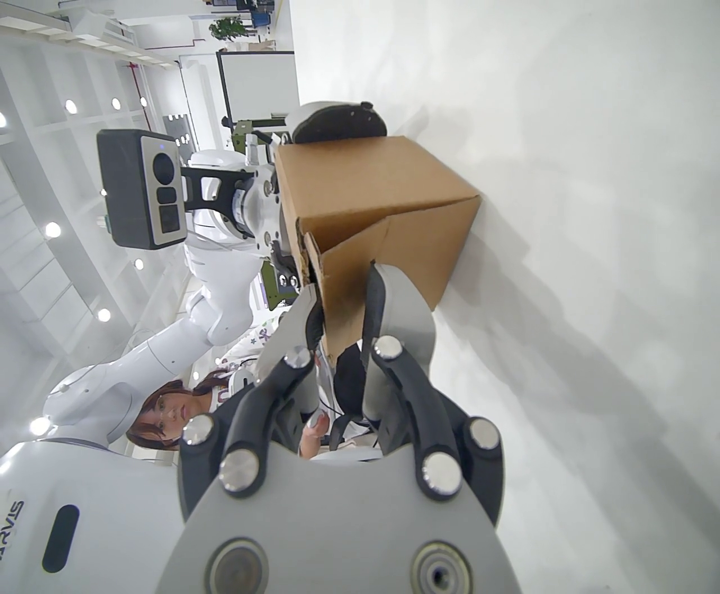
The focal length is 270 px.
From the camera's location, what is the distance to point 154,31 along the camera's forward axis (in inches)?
170.26

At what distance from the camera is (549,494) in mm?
109

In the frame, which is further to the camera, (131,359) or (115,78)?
(115,78)

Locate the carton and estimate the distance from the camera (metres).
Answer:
(382, 191), 0.118 metres

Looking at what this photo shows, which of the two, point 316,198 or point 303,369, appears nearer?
point 303,369

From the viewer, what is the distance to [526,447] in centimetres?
11.9

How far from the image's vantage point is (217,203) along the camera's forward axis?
23.1cm

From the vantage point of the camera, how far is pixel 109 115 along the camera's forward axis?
14.444 feet

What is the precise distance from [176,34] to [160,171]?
6.862m

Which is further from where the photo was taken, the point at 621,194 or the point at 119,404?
the point at 119,404

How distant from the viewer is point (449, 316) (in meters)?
0.167

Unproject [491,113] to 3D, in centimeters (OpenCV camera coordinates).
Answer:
(5.5, -6.8, 10.6)

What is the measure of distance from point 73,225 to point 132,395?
5.089m

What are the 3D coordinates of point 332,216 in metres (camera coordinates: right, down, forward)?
(-0.010, -0.025, 0.106)

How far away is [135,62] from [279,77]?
19.808ft

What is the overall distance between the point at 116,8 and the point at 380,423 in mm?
6283

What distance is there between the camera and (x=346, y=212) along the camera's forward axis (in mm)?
107

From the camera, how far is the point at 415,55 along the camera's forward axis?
0.147 meters
